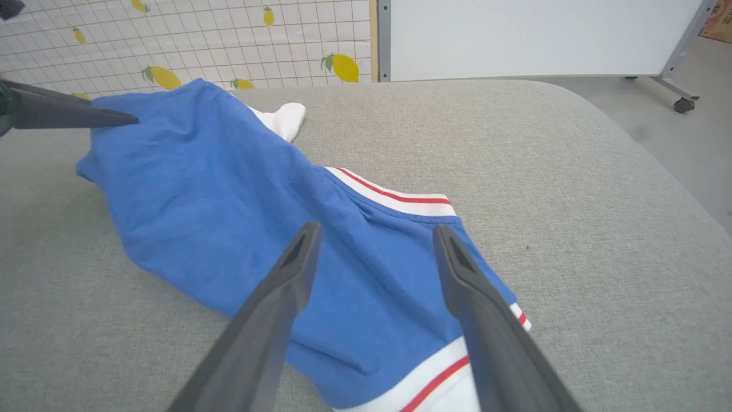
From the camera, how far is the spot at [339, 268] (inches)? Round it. 8 in
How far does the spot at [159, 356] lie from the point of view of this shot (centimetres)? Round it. 18 cm
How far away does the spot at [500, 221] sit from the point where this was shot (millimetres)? 234 mm
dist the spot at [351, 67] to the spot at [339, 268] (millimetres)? 774 mm
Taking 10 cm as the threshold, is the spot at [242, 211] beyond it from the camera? yes
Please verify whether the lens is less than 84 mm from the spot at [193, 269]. no
